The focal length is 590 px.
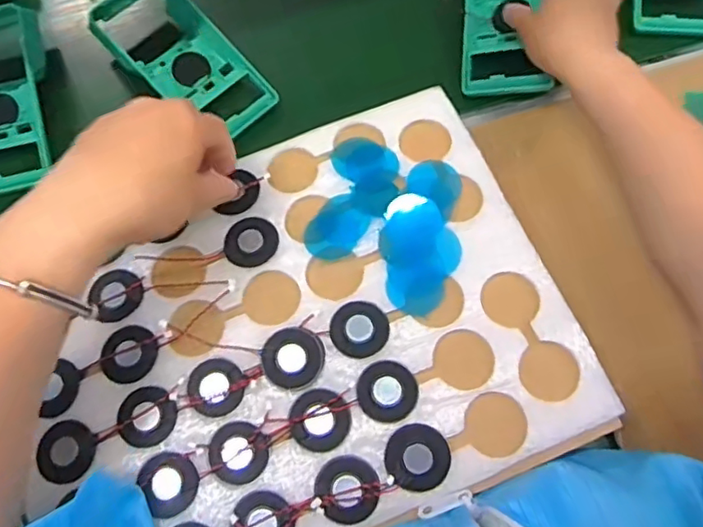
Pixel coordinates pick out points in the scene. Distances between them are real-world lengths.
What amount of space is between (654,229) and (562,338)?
13.4 centimetres

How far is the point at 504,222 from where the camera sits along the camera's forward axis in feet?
1.210

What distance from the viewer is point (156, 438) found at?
13.10 inches

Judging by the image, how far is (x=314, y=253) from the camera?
0.368 metres

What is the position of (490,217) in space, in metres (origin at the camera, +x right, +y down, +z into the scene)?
(0.087, -0.029, 0.370)

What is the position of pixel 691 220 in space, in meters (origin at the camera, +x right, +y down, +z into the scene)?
(0.224, -0.028, 0.391)

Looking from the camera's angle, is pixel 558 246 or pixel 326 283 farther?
pixel 558 246

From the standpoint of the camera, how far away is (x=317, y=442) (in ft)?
1.073

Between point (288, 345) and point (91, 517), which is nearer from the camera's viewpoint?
point (91, 517)

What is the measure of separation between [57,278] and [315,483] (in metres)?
0.169

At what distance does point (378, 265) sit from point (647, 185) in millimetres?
206

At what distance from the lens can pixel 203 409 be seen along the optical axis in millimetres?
337

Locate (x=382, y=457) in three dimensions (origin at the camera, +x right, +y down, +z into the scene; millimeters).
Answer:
(17, 107, 325)

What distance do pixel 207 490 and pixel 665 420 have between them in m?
0.318

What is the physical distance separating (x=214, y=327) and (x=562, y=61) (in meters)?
0.323

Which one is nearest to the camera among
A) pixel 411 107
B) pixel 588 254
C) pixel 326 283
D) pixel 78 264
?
pixel 78 264

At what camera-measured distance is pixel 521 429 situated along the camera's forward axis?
0.330 meters

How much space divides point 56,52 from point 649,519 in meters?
0.631

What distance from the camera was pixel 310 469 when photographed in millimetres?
323

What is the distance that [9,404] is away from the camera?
291mm

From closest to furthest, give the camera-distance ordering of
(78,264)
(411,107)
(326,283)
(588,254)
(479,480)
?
(78,264) < (479,480) < (326,283) < (411,107) < (588,254)

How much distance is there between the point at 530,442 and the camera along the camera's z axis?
32.3 centimetres

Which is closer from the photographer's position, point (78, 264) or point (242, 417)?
point (78, 264)
